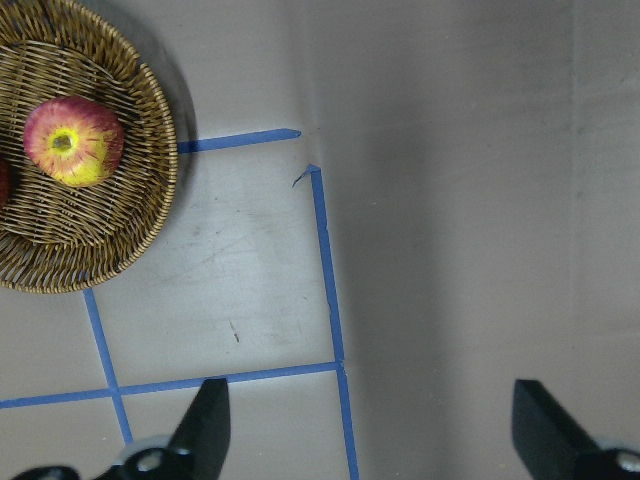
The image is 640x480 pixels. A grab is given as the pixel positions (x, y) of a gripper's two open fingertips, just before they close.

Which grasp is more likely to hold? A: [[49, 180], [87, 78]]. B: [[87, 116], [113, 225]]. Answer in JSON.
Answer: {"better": "A", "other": "finger_hits_object"}

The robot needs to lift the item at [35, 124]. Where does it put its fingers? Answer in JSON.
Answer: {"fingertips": [[74, 83], [96, 197]]}

